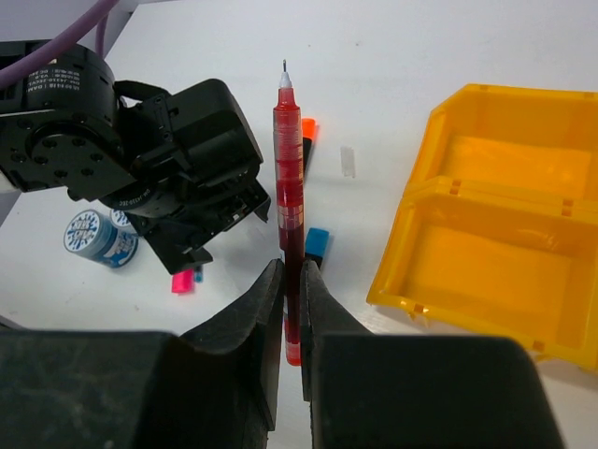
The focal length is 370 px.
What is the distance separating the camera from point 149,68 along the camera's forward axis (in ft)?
2.320

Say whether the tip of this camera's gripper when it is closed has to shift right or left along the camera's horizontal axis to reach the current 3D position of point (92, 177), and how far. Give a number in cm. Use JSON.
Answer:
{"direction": "left", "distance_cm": 12.4}

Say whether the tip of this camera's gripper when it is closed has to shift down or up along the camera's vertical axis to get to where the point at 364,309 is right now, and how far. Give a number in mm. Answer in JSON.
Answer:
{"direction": "down", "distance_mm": 75}

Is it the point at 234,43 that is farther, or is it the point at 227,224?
the point at 234,43

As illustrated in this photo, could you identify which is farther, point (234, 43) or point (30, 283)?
point (234, 43)

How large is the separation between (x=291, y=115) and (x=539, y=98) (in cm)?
33.0

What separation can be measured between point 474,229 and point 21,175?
1.231ft

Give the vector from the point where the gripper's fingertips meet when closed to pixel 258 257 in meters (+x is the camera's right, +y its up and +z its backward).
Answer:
(-0.055, -0.026, -0.313)

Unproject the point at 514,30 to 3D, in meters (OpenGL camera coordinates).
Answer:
(0.270, 0.249, -0.471)

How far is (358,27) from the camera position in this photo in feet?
1.857

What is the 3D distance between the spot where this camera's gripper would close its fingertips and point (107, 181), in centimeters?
14.9

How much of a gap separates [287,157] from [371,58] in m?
0.474

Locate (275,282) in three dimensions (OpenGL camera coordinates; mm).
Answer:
(-10, -19, -114)

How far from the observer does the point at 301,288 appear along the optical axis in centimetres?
10.8

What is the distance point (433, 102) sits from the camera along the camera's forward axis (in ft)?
1.539

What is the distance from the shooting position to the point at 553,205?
0.981ft

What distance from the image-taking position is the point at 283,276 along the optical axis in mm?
125

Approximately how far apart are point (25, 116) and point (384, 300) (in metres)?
0.293

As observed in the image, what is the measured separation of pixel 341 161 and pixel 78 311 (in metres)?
0.431

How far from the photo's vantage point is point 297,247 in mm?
137

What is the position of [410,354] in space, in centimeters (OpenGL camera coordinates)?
(0.9, -1.2, -3.3)

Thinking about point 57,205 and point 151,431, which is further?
point 57,205

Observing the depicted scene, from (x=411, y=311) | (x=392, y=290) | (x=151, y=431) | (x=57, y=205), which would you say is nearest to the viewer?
(x=151, y=431)

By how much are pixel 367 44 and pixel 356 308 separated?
0.389 m

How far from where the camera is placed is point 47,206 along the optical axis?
2.114 feet

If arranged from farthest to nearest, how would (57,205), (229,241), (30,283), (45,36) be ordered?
(45,36)
(57,205)
(30,283)
(229,241)

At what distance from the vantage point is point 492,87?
0.362 meters
